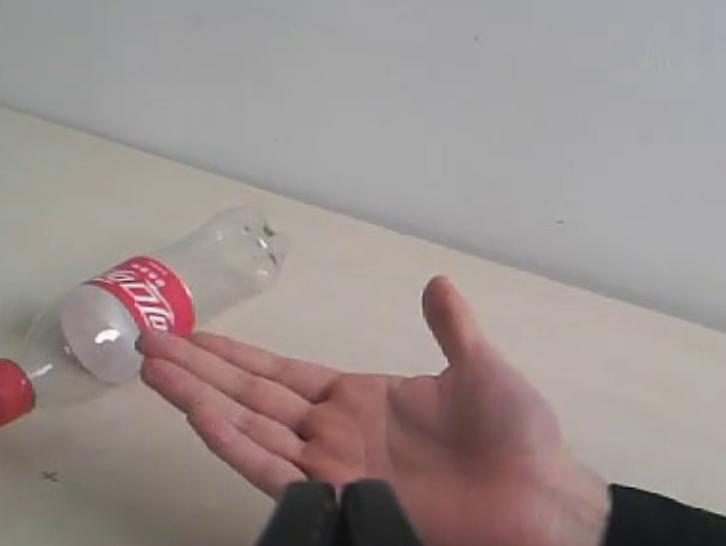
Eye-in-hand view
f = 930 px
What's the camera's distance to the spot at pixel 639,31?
About 62.0 cm.

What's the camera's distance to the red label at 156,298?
About 53.1 cm.

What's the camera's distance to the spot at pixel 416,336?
About 62.9 cm.

